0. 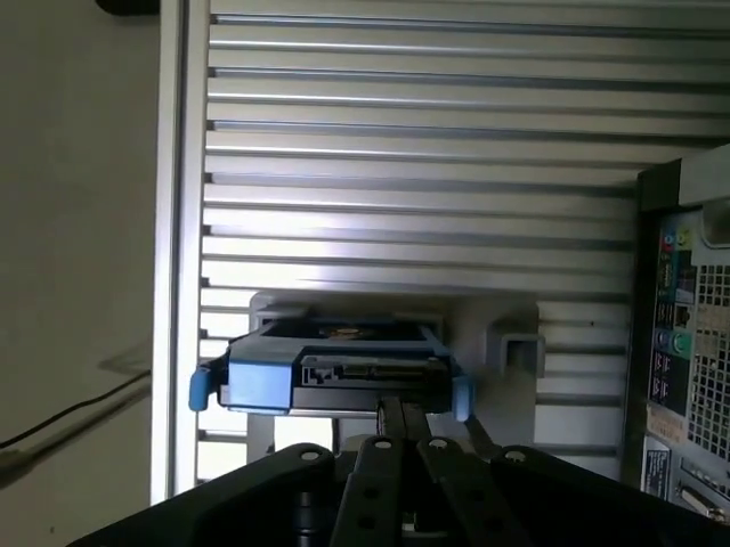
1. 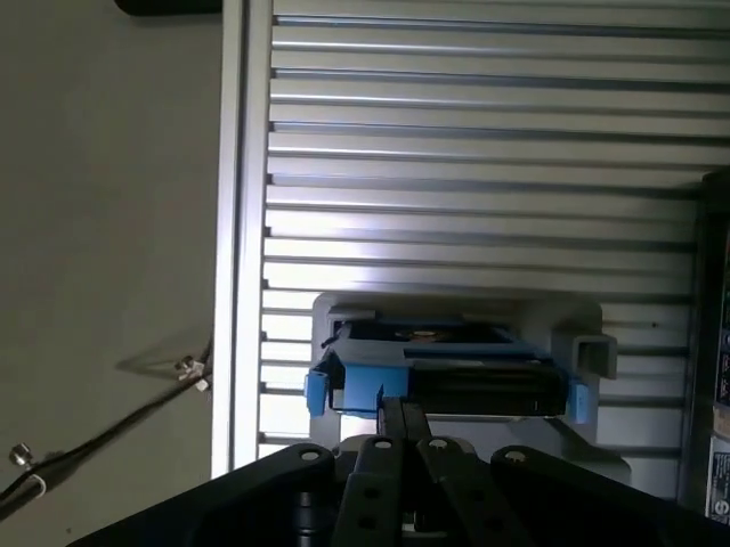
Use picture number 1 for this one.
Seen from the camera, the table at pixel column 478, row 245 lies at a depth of 13.3 in.
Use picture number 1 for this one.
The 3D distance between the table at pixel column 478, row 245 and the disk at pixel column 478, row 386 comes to 6.7 in.
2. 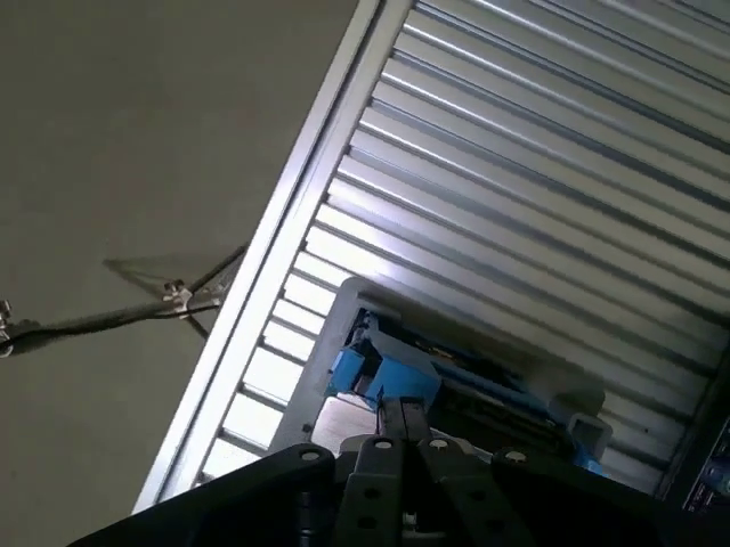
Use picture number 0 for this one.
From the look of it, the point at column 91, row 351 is 45.4 in from the camera.
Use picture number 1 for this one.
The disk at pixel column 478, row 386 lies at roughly 7.4 in from the camera.
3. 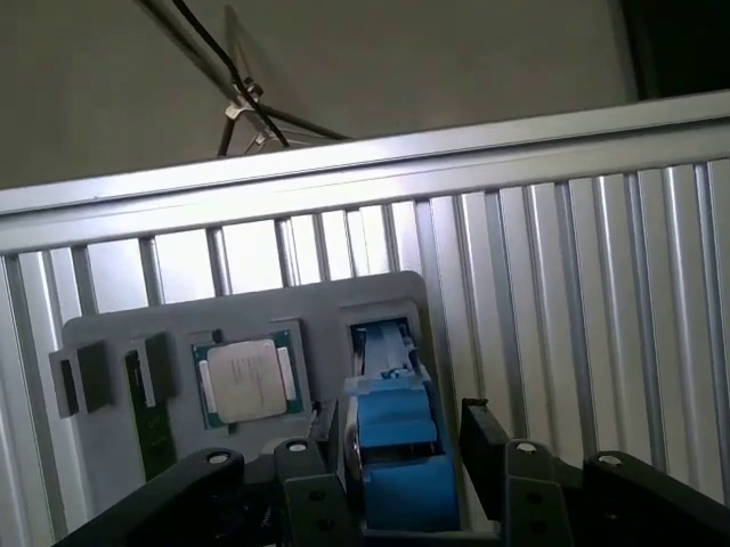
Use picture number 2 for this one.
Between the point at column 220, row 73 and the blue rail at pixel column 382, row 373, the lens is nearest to the blue rail at pixel column 382, row 373.
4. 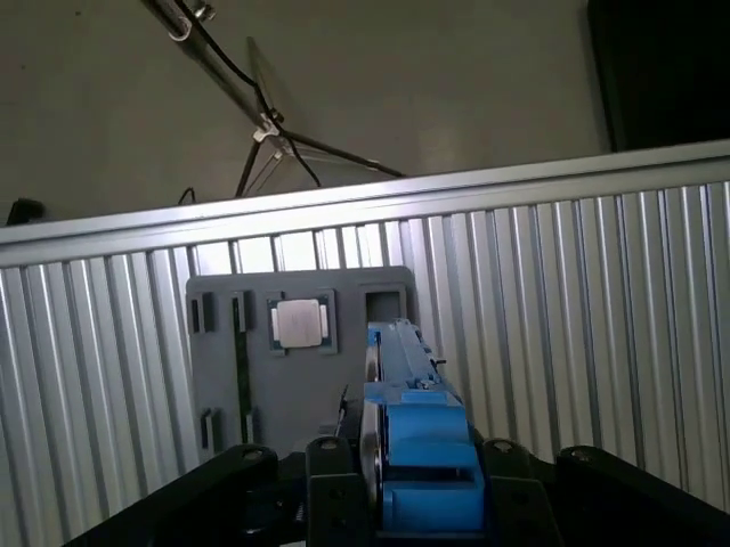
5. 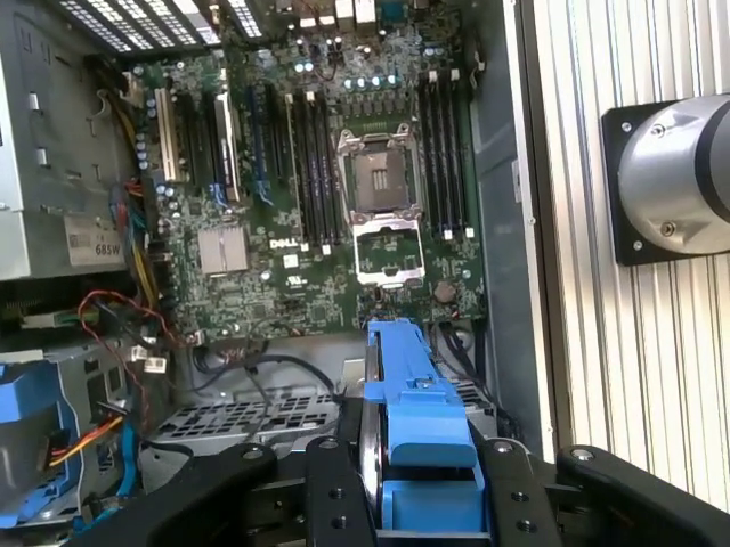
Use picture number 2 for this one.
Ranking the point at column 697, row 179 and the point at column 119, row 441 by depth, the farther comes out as the point at column 119, row 441.
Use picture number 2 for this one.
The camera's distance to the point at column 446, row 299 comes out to 13.4 in.
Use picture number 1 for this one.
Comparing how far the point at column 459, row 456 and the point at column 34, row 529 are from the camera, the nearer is the point at column 459, row 456.
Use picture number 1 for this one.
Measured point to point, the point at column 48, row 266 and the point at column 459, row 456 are 53.3 in apart.
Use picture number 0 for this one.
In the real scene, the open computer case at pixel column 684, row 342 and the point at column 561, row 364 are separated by 3.2 in, point to point.
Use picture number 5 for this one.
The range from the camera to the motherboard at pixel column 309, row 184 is 17.1 in.
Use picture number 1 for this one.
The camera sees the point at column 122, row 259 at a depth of 45.0 in.
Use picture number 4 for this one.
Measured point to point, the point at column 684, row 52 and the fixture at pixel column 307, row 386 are 45.1 in apart.
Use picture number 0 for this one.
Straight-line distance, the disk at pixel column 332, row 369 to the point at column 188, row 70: 10.8 in.
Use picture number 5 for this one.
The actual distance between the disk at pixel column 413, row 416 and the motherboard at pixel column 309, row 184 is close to 14.1 in.
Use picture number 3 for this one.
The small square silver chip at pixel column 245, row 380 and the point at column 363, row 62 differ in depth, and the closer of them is the small square silver chip at pixel column 245, row 380.
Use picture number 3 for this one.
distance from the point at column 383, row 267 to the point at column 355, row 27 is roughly 37.5 in
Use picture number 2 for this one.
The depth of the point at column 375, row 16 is 13.3 in.
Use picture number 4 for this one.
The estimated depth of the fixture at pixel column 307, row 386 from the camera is 16.2 in.
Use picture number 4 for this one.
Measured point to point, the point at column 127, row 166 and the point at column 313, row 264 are 40.2 in apart.
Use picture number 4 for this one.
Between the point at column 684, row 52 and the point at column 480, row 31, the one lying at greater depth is the point at column 480, row 31.
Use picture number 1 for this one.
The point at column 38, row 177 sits 45.6 in from the camera.
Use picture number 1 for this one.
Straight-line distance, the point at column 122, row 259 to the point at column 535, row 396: 46.5 in.
